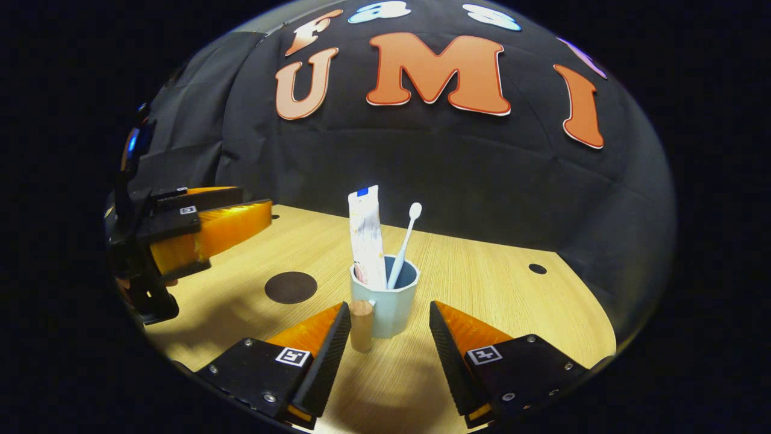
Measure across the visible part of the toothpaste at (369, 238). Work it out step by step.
Physical size ≈ 3.3 cm
Edges: (351, 240), (381, 237)
Size in the image = √((381 − 351)² + (240 − 237)²) = 30 px
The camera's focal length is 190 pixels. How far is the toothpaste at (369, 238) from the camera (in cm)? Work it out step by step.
Distance = focal length × physical size / size in the image = 190 × 3.3 / 30 = 20.9 cm
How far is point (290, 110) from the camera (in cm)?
47.6
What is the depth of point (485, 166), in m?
0.397
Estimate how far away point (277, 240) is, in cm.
45.0
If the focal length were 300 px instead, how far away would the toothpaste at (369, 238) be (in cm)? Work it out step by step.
Distance = focal length × physical size / size in the image = 300 × 3.3 / 30 = 33.0 cm
